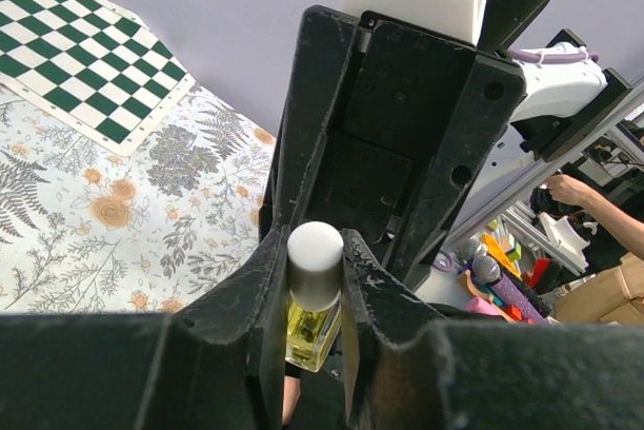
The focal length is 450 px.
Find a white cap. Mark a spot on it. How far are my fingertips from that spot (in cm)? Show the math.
Where the fingertips would meet: at (314, 239), depth ≈ 14.9 cm
White cap: at (314, 240), depth ≈ 12.7 cm
Ahead = object depth - fingertip depth = 12.7 - 14.9 = -2.2 cm
Right of the fingertips ≈ 0.0 cm
Down from the fingertips ≈ -0.2 cm
Total distance = sqrt(ahead^2 + right^2 + down^2) = sqrt((-2.2)^2 + 0.0^2 + (-0.2)^2) = 2.2 cm
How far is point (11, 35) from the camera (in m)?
0.62
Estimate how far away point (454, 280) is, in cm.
91.2
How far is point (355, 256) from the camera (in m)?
0.11
